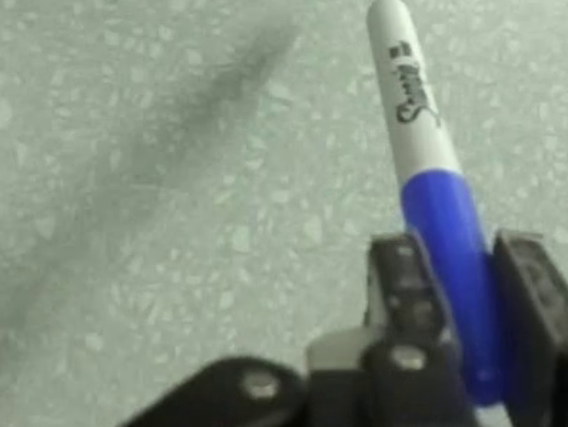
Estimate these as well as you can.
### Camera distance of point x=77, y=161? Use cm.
28.8

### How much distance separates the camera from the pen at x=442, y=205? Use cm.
17.2

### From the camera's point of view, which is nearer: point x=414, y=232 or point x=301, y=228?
point x=414, y=232

